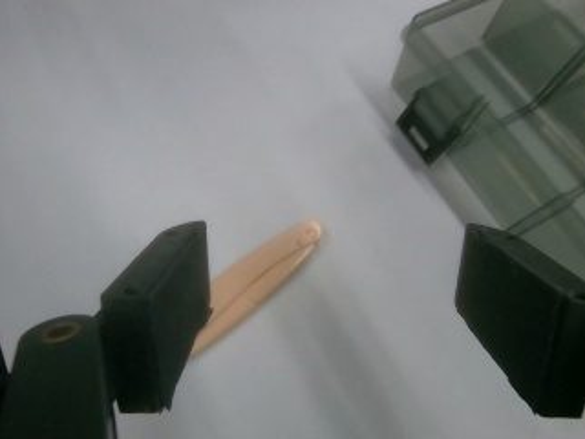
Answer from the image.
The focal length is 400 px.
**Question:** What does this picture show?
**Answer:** It shows a slim tan object and part of a see-through grey container on a pale surface, with two dark gripper jaws in the foreground.

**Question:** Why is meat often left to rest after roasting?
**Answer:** Resting helps the meat keep its juices when it is cut.

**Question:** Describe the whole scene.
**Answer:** A robot gripper's two dark jaws reach in from the left and right over a plain whitish surface. A long, thin tan object with a rounded end lies between them, partly hidden by the left jaw. A transparent grey plastic container is partly in view at the upper right, and the image is slightly blurry.

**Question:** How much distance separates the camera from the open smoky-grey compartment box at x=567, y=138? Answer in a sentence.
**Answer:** The open smoky-grey compartment box at x=567, y=138 is at a depth of 7.8 inches.

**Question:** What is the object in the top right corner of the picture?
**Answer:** It is a see-through, smoky-grey plastic container with a dark clip-like part on its side.

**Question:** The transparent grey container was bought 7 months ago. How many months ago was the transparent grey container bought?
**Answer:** 7 months ago

